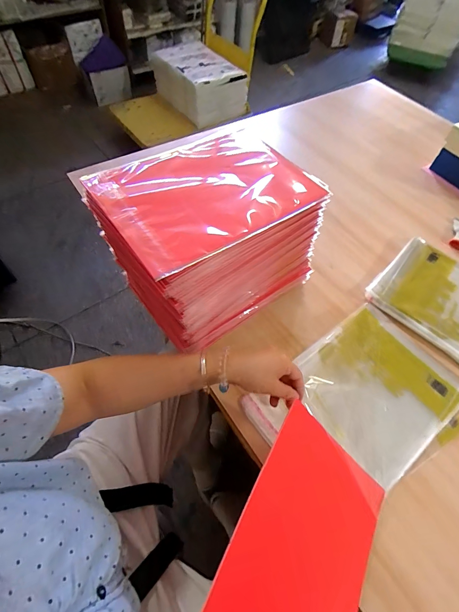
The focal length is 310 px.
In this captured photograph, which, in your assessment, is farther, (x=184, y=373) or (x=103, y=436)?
(x=103, y=436)

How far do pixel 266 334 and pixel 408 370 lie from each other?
265mm

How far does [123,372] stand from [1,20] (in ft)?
8.63

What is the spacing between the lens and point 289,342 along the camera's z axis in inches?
23.46

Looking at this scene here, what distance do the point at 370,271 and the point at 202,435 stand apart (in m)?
0.56

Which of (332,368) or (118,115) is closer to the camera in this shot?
(332,368)

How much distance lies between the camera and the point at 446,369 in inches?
22.46

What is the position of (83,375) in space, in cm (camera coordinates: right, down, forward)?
(-18.4, 8.7, 39.5)

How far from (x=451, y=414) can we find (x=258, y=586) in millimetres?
412

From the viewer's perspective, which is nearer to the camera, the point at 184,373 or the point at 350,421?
the point at 184,373

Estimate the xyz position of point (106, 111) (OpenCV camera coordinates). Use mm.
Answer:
(-793, -1252, 2024)

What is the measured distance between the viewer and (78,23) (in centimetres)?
197.0

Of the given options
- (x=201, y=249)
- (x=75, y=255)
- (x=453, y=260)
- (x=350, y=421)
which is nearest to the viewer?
(x=201, y=249)

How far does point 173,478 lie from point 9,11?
2662 mm

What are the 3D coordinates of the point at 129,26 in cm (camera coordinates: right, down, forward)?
(-63.8, -178.8, 200.9)

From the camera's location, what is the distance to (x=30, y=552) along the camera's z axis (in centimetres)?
25.0

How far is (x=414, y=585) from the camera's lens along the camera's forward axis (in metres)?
0.41

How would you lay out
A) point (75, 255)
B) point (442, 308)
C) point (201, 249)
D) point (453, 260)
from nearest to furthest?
point (201, 249) → point (442, 308) → point (453, 260) → point (75, 255)

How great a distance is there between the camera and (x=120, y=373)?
0.40 m

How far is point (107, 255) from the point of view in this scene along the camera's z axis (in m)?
1.96

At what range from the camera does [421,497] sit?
0.46m

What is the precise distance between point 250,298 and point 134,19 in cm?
250.2

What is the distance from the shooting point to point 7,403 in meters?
0.28
